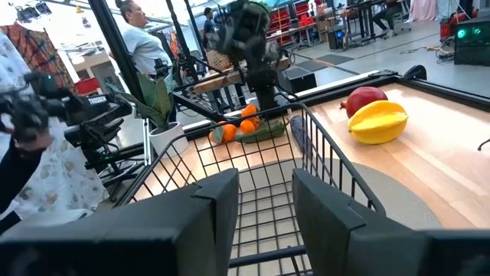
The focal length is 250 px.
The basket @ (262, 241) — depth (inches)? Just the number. 12.7
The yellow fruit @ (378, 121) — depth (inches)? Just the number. 16.9
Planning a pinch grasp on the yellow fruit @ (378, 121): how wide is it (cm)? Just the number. 9.7
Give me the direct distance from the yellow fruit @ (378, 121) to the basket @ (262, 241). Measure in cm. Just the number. 28.5
